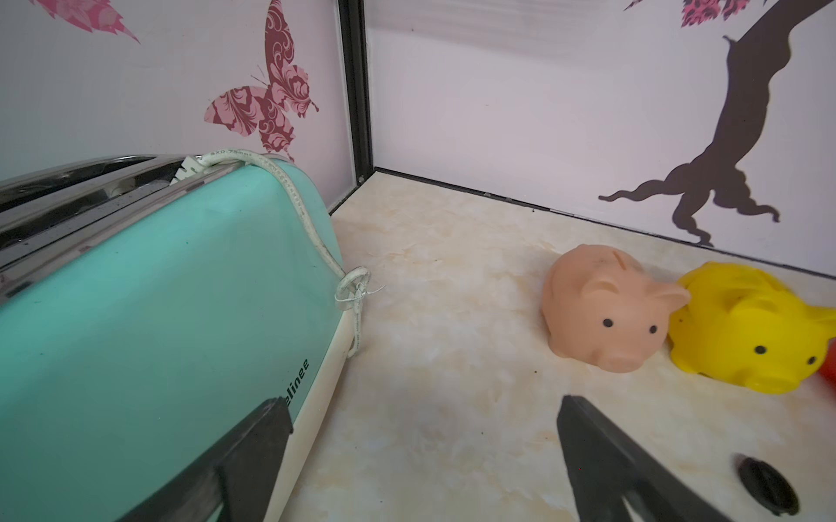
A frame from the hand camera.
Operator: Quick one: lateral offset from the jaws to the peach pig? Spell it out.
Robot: Right: sixteen centimetres.
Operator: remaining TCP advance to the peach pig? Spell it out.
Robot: Fourteen centimetres.
